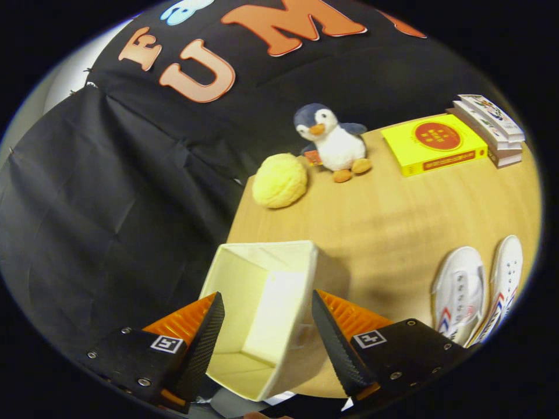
Please tell me the depth of the storage box at column 262, row 302 as seen from the camera. [millimeters] Just the number. 373
What's the distance from my viewpoint to the spot at pixel column 140, row 159, in millimeters? Just the number. 741
Estimate the camera's range to the spot at pixel column 363, row 329. [millimeters] Just the number. 79
which is nearer, the spot at pixel column 318, row 207 or the spot at pixel column 424, row 227 spot at pixel column 424, row 227
